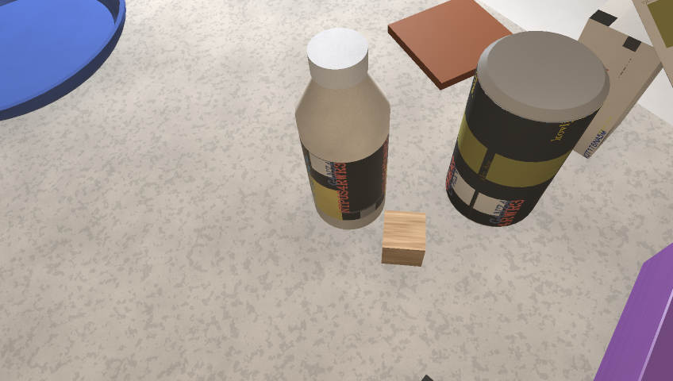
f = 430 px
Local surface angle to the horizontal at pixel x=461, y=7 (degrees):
0
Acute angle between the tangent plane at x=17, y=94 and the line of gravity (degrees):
90
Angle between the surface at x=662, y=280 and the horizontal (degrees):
90
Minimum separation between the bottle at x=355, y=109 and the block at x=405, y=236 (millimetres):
9
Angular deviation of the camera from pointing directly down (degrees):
32
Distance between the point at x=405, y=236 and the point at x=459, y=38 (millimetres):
225
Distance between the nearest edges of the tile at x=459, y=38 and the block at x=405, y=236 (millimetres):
142
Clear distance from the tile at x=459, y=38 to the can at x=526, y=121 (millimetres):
76
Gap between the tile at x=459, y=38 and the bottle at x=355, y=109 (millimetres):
109
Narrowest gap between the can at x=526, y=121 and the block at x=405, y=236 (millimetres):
30
